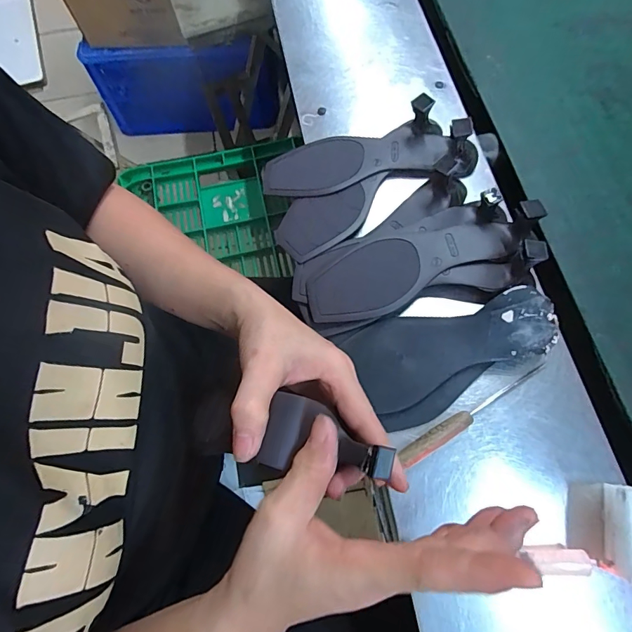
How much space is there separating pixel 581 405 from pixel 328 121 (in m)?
0.414

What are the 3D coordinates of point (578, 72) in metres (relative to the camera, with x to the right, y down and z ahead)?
(0.343, -0.318, 0.547)

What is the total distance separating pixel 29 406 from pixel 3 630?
3.70 inches

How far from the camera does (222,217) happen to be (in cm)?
75.3

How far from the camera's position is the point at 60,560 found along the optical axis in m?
0.200

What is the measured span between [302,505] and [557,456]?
25.7 cm

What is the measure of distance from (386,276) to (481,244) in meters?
0.098

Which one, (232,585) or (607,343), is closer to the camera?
(232,585)

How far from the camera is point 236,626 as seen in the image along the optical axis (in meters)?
0.225

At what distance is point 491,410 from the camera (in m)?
0.374

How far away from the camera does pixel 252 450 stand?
24.3 centimetres

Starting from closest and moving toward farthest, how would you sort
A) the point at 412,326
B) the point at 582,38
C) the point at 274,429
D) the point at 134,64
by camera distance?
the point at 274,429, the point at 412,326, the point at 582,38, the point at 134,64

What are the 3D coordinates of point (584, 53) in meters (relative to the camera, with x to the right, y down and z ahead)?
(0.361, -0.353, 0.561)

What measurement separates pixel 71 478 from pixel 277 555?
0.372 ft

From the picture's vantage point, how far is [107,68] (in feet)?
4.782

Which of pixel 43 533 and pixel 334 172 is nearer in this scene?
pixel 43 533

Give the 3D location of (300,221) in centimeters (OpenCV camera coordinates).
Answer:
(-1.7, -10.2, 45.0)

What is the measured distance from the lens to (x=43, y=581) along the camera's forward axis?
7.63 inches

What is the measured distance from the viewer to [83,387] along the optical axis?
0.224 metres

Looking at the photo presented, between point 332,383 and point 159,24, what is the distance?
4.911 ft

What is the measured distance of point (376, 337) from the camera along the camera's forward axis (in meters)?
0.394

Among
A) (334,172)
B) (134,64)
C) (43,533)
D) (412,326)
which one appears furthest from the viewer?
(134,64)

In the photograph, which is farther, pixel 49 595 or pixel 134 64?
pixel 134 64
